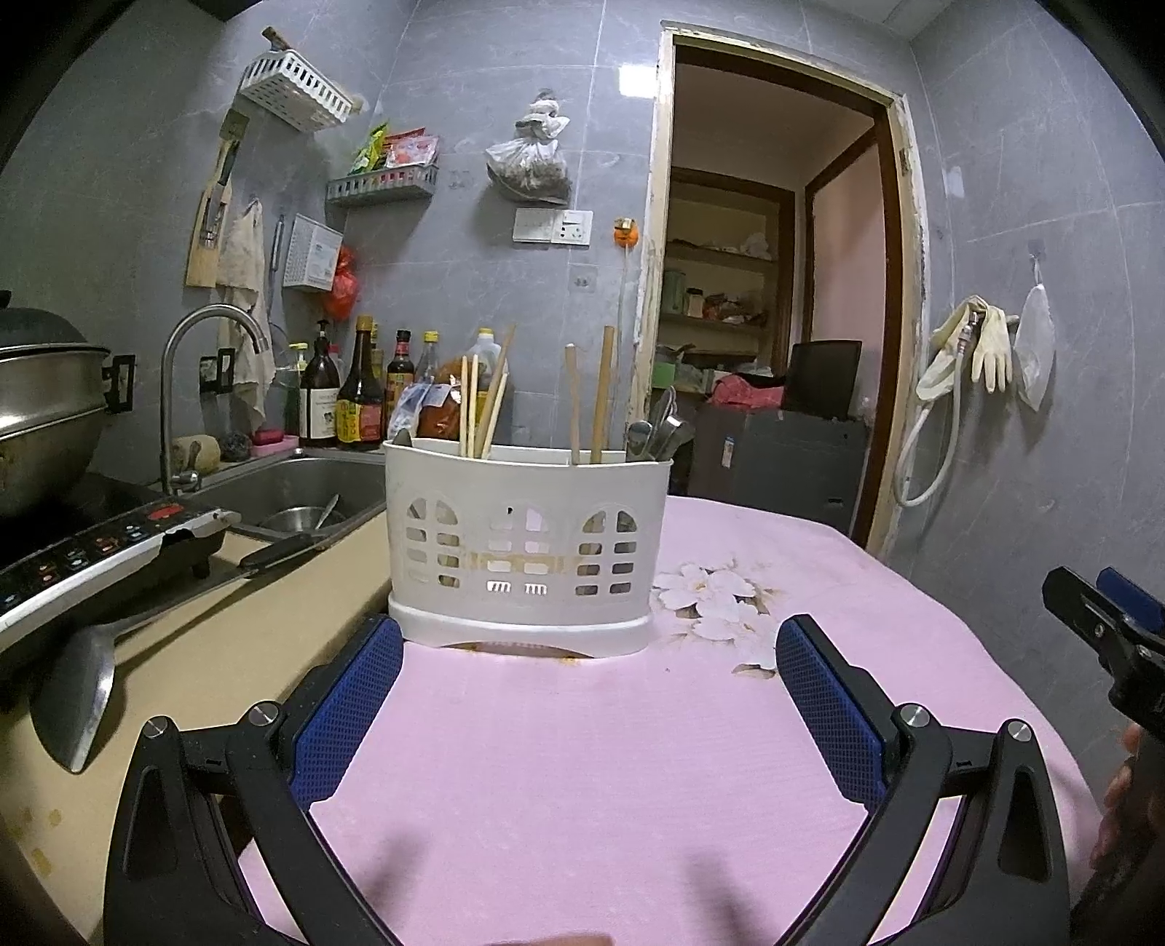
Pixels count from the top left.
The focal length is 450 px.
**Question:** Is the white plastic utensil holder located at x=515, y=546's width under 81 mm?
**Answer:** no

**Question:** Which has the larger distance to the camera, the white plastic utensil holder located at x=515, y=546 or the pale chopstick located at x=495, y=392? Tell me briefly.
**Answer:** Farther: the pale chopstick

